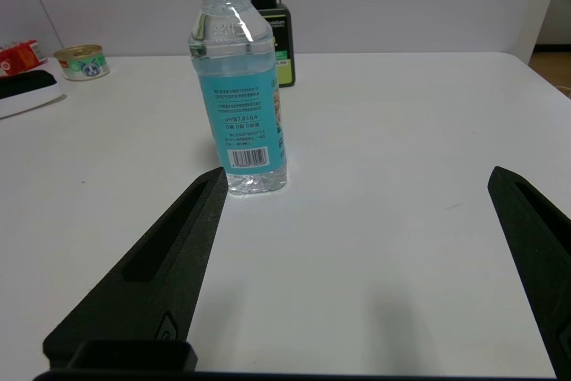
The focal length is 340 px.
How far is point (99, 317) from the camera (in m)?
0.065
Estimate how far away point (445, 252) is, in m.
0.269
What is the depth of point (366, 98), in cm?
47.5
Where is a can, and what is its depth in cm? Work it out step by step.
Pixel: (82, 61)
Edge pixels: (77, 45), (86, 80)
Span in the image = sqrt((86 - 77)^2 + (80 - 45)^2) = 36 px
True span ≈ 5.5 cm
Depth = focal length * true span / span in the image = 340 * 5.5 / 36 = 51.9 cm
